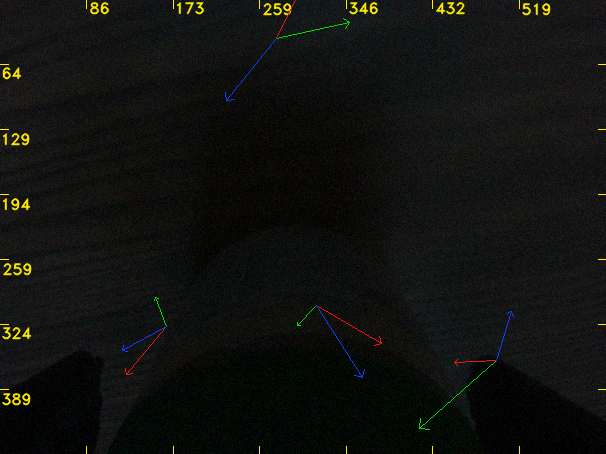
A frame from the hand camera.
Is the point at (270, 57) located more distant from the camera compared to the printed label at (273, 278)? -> yep
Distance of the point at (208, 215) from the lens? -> That's 4.7 inches.
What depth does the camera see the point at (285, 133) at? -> Somewhere near 4.5 inches.
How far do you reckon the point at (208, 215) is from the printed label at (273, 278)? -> Straight line: 1.7 inches.
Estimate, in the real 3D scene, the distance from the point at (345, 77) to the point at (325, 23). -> About 0.6 inches.
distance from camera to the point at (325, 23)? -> It's roughly 4.1 inches from the lens.
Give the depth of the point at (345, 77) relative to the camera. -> It's 4.3 inches away.
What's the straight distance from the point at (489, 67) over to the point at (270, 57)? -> About 2.3 inches.
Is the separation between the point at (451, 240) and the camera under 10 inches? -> yep
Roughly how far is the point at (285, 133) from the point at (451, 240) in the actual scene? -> approx 2.3 inches
